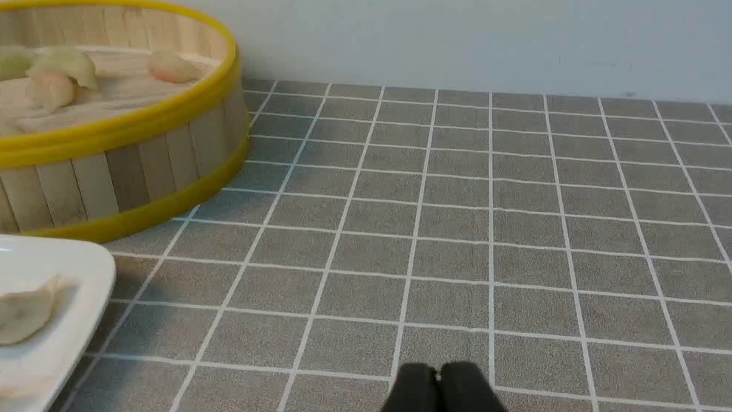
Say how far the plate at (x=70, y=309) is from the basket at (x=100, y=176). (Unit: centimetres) ~8.4 centimetres
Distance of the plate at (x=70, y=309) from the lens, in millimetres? Around 342 millimetres.
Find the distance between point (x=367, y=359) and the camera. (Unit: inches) 12.7 inches or so.
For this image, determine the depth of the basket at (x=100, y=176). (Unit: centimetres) Roughly 39.3 centimetres.
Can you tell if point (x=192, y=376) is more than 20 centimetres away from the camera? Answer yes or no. yes
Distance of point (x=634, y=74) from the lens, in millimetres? That's 582 millimetres.
